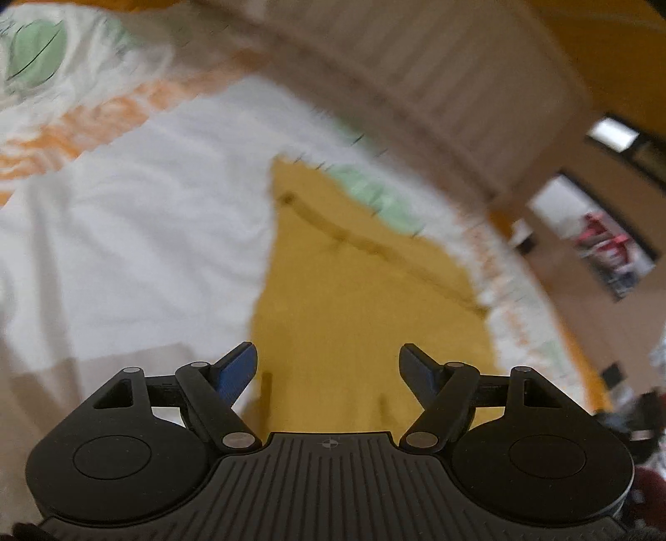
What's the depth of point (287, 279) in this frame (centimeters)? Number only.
26.2
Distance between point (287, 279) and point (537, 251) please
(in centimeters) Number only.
125.6
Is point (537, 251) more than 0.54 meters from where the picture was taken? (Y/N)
Y
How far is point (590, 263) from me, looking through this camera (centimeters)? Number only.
119.1
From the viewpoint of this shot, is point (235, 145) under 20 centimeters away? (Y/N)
N
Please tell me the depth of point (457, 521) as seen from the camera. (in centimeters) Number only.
3.7
